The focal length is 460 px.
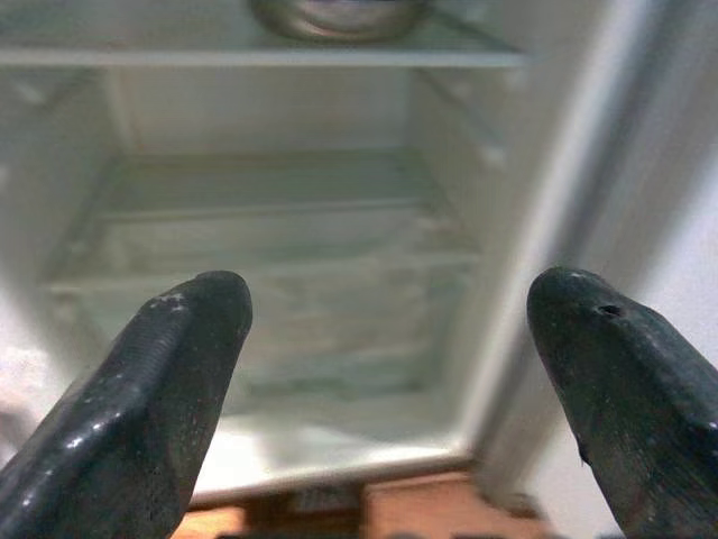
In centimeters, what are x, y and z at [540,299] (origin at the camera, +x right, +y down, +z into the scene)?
(3.7, 0.7, 9.6)

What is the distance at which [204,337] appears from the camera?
0.075m

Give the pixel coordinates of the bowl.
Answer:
(338, 15)

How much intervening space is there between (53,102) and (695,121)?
0.472 metres

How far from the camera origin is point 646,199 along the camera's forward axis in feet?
0.892

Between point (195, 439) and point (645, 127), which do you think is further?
point (645, 127)

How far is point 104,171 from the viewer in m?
0.497

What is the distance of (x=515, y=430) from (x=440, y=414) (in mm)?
133

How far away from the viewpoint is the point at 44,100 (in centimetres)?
37.7

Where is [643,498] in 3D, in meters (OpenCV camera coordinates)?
(0.041, 0.034, 0.066)

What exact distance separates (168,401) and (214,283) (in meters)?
0.030

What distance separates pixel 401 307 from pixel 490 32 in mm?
268

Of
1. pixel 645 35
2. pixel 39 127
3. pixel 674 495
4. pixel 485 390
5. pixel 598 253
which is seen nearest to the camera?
pixel 674 495

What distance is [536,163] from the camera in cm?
33.4

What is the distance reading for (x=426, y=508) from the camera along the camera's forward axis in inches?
20.77

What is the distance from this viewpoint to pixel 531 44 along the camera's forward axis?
327 mm

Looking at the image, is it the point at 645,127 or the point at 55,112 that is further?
the point at 55,112

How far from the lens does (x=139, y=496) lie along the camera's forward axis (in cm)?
6.0
